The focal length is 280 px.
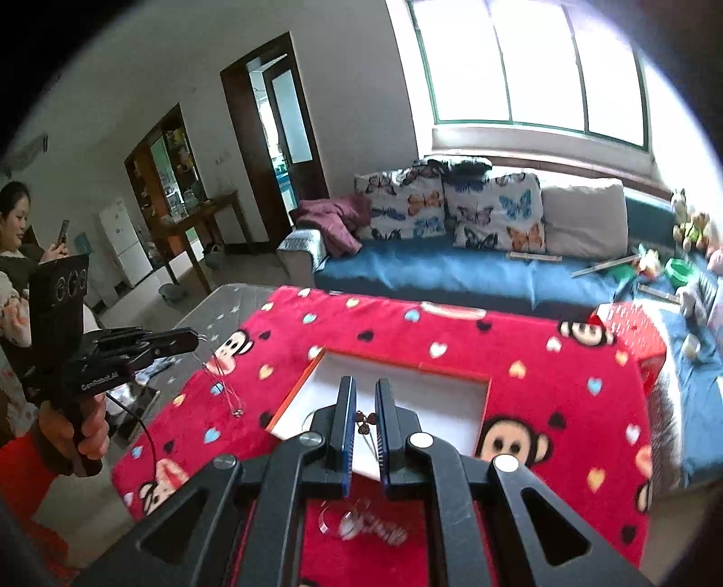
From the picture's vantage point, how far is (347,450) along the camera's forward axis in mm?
75

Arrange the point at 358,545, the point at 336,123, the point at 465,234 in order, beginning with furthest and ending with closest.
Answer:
the point at 336,123 → the point at 465,234 → the point at 358,545

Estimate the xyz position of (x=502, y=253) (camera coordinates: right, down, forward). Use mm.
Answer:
(737, -313, 1319)

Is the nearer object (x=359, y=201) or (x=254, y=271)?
(x=359, y=201)

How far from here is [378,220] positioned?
65.99 inches

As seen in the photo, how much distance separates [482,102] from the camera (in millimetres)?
1697

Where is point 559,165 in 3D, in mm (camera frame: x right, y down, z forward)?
(1315, -984, 1322)

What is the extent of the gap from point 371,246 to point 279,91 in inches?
78.66

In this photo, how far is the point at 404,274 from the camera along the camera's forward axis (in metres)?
1.313

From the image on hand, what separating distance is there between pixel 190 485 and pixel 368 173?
208.3cm

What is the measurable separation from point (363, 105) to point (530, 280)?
1.540 m

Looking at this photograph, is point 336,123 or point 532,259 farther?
point 336,123

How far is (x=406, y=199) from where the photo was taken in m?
1.590

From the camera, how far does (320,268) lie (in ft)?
4.939

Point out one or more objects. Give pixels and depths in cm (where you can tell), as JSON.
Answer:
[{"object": "red monkey-print blanket", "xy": [519, 352], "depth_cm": 43.2}, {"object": "phone", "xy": [63, 231]}, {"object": "thin silvery necklace", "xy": [221, 384]}]

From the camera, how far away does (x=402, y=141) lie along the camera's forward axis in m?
1.603

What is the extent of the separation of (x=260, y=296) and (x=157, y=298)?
2923 millimetres

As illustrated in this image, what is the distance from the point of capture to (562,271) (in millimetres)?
1102
